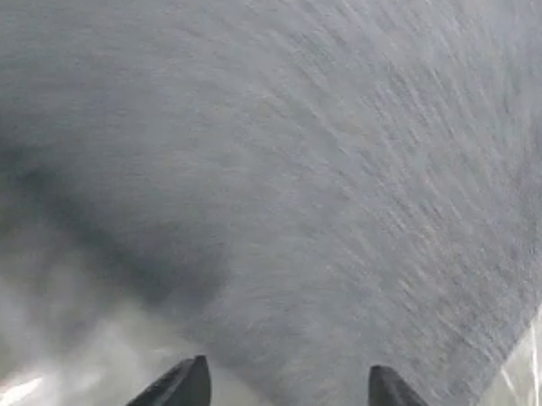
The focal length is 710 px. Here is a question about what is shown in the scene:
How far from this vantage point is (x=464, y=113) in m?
0.274

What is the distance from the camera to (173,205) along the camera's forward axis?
0.220 metres

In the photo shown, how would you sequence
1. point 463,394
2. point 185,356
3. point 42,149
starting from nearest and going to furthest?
1. point 42,149
2. point 185,356
3. point 463,394

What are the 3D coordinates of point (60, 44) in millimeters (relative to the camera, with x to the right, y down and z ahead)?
(-57, -42, 202)

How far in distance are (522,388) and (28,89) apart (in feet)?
0.779

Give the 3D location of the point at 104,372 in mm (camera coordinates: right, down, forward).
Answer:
(-50, 51, 212)

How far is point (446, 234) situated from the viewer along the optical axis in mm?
276

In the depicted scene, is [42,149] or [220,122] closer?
[42,149]

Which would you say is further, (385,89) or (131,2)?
(385,89)

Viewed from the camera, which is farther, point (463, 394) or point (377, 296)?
point (463, 394)

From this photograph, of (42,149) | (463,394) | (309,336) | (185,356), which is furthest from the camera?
(463,394)

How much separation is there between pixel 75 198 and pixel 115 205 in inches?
0.46

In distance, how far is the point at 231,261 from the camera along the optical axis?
231 millimetres

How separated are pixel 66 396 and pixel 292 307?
0.080 metres

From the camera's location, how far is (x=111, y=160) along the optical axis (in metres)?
0.211

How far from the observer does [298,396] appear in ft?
0.807

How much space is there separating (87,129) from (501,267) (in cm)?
17.7

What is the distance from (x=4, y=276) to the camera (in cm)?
19.7

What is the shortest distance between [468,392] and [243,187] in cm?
13.7

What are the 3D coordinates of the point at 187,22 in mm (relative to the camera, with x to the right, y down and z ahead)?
(-24, -52, 220)

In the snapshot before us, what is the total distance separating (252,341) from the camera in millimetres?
236

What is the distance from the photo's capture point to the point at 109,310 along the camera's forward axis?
0.695 feet

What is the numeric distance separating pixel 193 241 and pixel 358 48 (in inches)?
3.46
